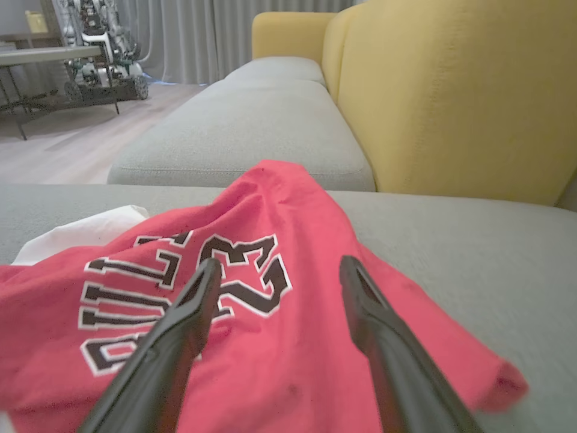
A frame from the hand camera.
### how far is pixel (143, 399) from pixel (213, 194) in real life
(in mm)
About 366 mm apart.

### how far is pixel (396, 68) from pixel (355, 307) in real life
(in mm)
About 623 mm apart.

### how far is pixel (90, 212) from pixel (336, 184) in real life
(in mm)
About 412 mm apart.

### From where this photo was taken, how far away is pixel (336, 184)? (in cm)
The camera is 58.5 cm from pixel (336, 184).

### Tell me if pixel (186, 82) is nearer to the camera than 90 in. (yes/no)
no

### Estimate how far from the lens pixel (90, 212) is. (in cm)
34.0 cm.

